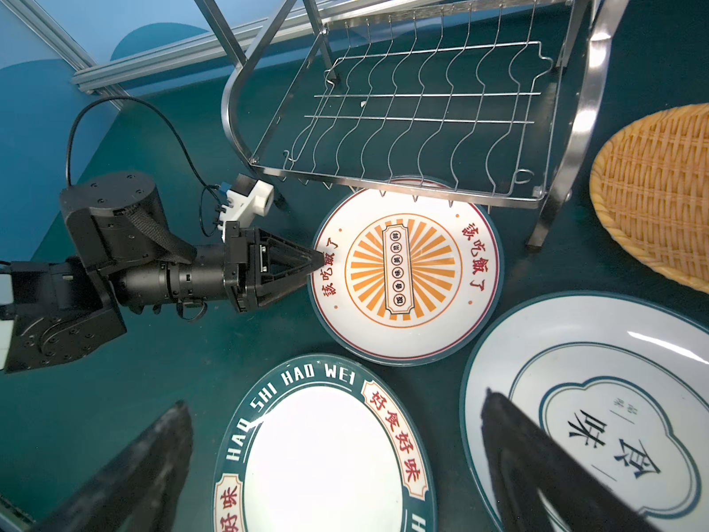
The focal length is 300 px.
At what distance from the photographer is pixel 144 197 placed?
21.9cm

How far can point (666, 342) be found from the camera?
24.9cm

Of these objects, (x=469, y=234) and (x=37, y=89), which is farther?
(x=37, y=89)

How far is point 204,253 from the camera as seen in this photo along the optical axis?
268 millimetres

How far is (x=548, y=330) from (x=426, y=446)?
13.8 centimetres

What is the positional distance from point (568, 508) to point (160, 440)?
9.5cm

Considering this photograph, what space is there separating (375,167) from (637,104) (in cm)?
28.4

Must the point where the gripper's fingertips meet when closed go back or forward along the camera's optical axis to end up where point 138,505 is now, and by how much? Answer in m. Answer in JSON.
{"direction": "back", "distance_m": 0.024}

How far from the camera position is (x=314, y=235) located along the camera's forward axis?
38.5 centimetres

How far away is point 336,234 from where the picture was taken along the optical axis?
0.361 meters

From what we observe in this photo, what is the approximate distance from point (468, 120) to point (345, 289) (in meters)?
0.247

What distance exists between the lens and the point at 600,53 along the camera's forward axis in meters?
0.194

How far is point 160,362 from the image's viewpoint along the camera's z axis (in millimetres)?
375

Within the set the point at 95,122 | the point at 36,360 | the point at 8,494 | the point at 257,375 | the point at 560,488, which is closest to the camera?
the point at 560,488

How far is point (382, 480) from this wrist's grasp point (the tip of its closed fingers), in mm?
209

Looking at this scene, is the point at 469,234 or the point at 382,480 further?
the point at 469,234

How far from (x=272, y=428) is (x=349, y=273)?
16.9 cm

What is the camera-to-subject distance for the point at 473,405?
0.257 m

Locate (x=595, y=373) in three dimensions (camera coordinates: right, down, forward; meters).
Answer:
(0.188, 0.078, 0.259)

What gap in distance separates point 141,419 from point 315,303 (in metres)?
0.254

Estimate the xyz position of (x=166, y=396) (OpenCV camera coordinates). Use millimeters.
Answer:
(-230, 148, 355)

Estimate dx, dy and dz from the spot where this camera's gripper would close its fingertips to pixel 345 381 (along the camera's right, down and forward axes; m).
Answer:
(0.000, 0.059, 0.199)

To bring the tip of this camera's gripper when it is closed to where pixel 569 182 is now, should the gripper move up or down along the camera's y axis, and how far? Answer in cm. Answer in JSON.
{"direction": "up", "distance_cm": 10.0}

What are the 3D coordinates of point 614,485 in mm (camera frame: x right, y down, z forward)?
(178, 141, 235)

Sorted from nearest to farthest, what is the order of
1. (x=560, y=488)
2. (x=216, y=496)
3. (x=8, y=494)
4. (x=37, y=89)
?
(x=560, y=488), (x=216, y=496), (x=8, y=494), (x=37, y=89)

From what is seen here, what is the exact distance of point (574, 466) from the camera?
0.074m

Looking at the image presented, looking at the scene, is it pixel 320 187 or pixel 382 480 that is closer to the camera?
pixel 382 480
